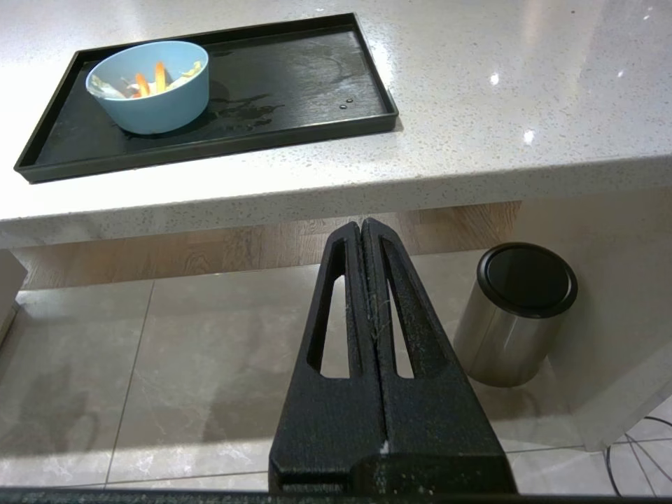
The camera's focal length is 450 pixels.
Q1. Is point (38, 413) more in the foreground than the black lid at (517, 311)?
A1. No

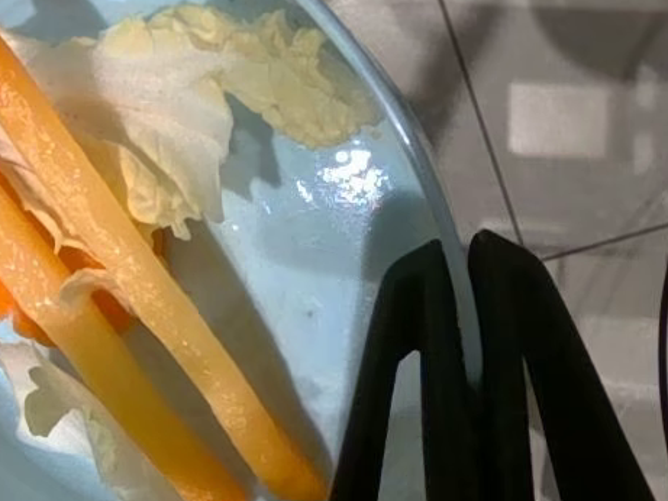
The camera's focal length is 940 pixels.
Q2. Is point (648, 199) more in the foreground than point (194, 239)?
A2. No

